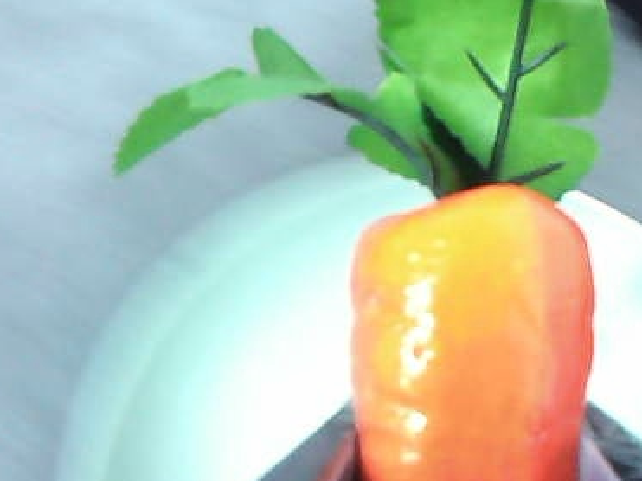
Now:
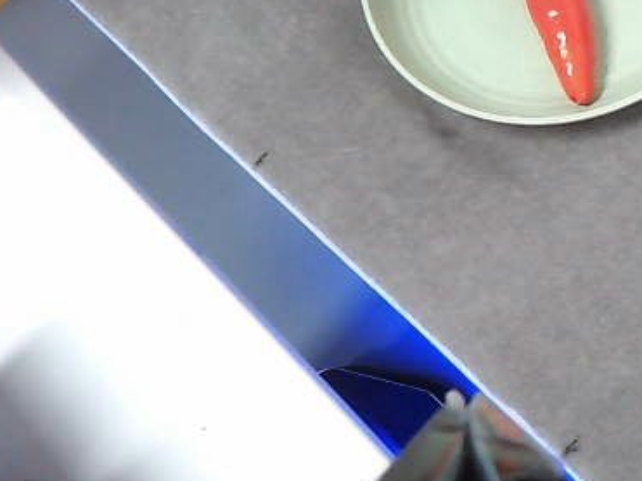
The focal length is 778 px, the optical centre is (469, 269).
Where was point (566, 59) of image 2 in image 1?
out of view
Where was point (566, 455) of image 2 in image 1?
out of view
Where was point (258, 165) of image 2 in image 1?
out of view
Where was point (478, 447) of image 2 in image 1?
on the gripper
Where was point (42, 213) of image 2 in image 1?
out of view
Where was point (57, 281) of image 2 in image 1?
out of view
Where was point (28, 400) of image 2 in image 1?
out of view
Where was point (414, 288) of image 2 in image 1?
out of view
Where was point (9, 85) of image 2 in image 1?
out of view
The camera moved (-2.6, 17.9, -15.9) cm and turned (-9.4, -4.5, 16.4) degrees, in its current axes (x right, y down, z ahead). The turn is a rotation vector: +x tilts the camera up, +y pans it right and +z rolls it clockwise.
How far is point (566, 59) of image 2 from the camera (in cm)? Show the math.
Same point in image 1: out of view, so can't triangulate
Estimated depth ≈ 36.4 cm
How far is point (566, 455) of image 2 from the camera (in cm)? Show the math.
Same point in image 1: out of view, so can't triangulate
Estimated depth ≈ 33.7 cm
